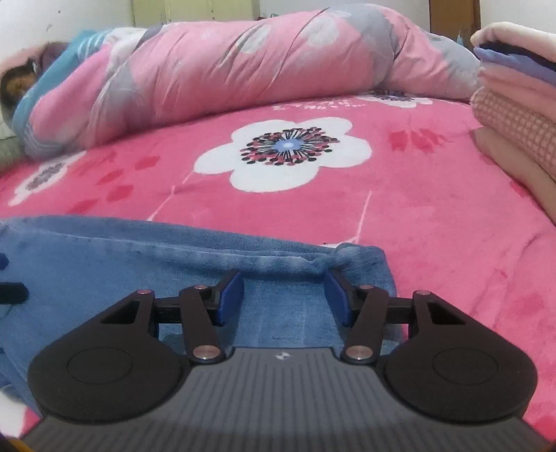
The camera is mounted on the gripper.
<question>Can you tell how far the jeans near (x=139, y=264) is from the camera in cm?</question>
<answer>16.3</answer>
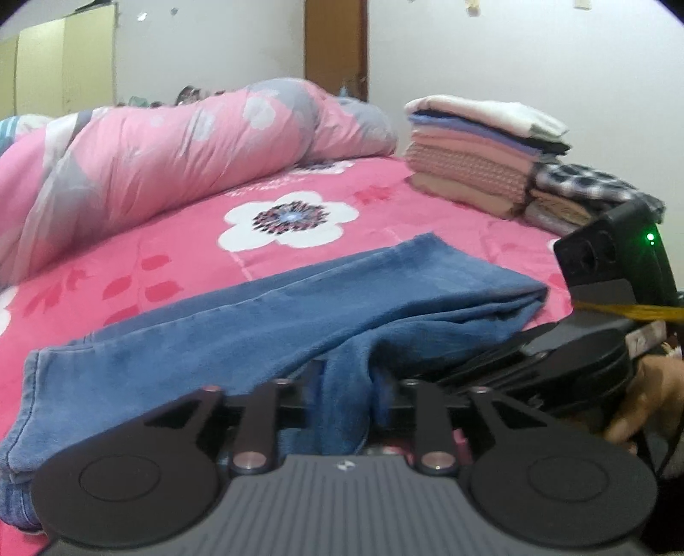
<question>Can you tell how far the pink flowered bed near (x=180, y=265) is from the camera in cm?</question>
<answer>39.1</answer>
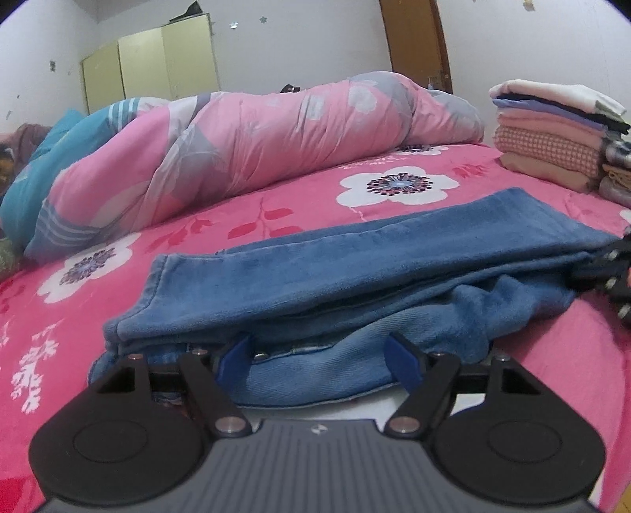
<question>Can you tell how far point (x=75, y=217) is from the camera in cm?</question>
<answer>45.4</answer>
